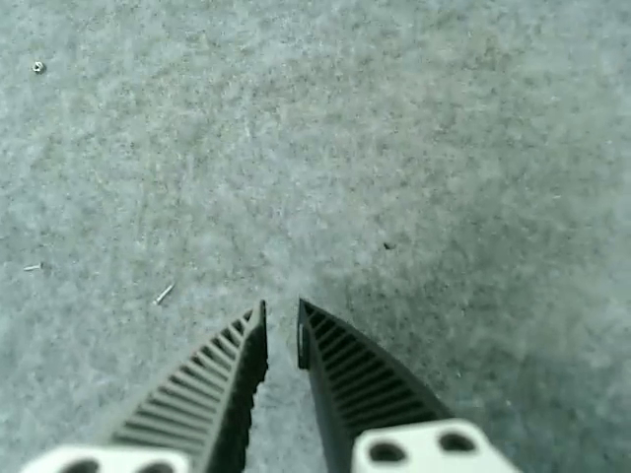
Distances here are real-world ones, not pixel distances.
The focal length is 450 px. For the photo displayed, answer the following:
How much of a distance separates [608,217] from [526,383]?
0.063 m

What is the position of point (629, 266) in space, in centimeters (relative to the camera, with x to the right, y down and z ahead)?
(10.7, 1.1, 14.8)

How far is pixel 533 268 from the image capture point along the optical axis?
151 millimetres

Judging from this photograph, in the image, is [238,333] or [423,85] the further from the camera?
[423,85]

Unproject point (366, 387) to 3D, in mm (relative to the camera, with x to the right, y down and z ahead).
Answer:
(12, 30, 89)

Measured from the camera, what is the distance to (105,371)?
0.534 ft

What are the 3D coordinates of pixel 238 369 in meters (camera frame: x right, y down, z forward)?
(-0.015, 0.030, 0.098)

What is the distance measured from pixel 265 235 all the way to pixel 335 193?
0.098 feet

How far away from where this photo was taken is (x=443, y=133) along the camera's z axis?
0.532ft

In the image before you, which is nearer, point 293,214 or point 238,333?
point 238,333

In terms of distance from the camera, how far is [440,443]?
0.234ft

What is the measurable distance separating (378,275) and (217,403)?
0.083 meters

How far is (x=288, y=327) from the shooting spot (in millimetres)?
157

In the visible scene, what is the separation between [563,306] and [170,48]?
17.6 centimetres

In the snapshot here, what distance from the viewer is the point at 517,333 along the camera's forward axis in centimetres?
14.8

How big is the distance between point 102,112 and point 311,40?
8.9cm

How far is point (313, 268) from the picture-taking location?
0.525ft

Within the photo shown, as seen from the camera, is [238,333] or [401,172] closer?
[238,333]

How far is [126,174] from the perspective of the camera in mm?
175

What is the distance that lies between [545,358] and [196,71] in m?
0.164

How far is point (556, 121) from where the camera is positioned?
0.520 feet
